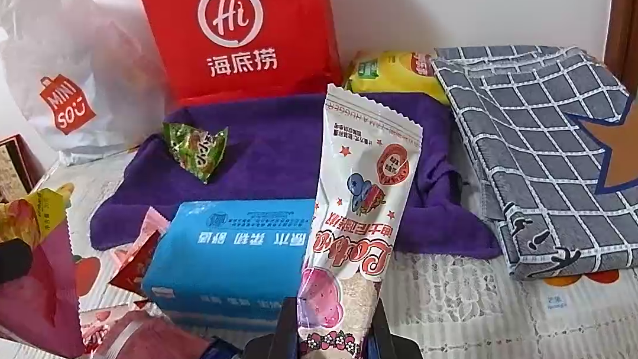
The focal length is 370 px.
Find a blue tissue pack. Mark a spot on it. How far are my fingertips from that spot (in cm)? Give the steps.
Where the fingertips would meet: pixel (335, 316), depth ~ 12.9 cm
Blue tissue pack: pixel (227, 260), depth ~ 23.0 cm
Ahead = object depth - fingertip depth = 23.0 - 12.9 = 10.1 cm
Right of the fingertips ~ -6.9 cm
Down from the fingertips ~ -0.7 cm
Total distance = sqrt(ahead**2 + right**2 + down**2) = sqrt(10.1**2 + (-6.9)**2 + (-0.7)**2) = 12.3 cm
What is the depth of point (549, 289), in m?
0.244
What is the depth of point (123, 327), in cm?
21.6
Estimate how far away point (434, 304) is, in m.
0.253
